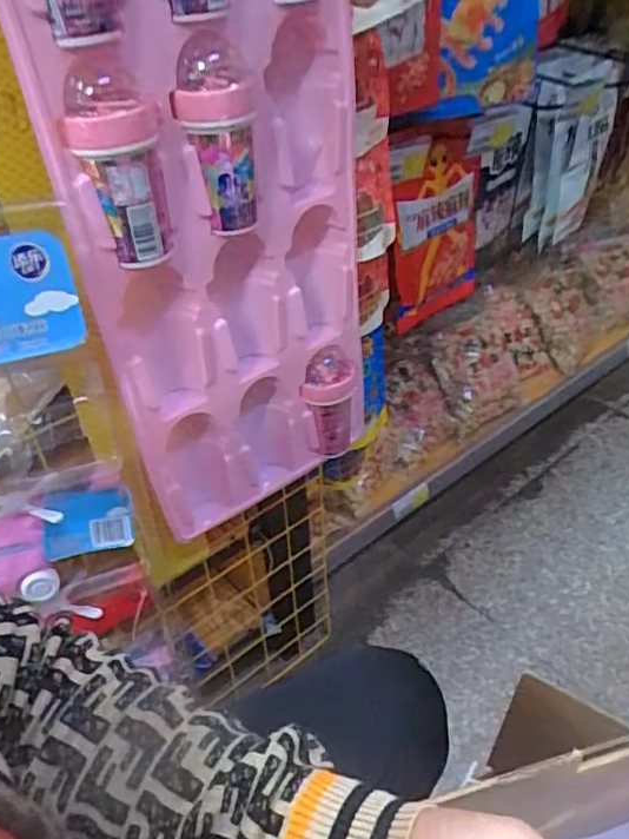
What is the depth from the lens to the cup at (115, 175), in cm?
41.5
